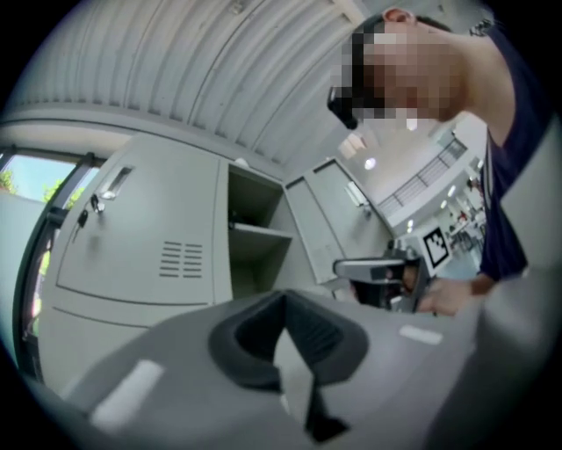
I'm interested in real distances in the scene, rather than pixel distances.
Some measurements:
* **direct distance the point at (269, 149)–the point at (368, 210):** 147.6 cm
* **the point at (365, 252) camera range:** 33.4 cm
* **the point at (239, 140) depth:** 128.5 cm
